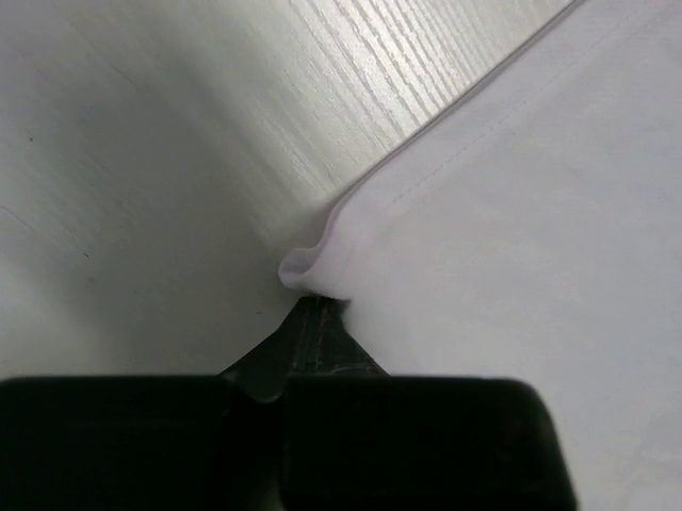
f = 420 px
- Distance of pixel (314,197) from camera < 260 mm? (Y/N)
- Y
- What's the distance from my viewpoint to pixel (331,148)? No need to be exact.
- about 13 cm
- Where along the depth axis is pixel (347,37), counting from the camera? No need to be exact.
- about 12 cm
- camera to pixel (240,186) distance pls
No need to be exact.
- about 13 cm
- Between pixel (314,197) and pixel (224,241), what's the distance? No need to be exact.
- about 3 cm
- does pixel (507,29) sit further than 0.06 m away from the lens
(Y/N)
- Y
